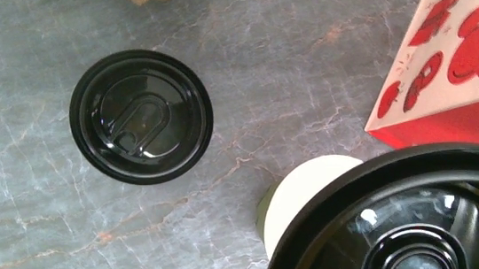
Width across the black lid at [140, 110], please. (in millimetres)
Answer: 88mm
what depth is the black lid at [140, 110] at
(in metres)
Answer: 0.243m
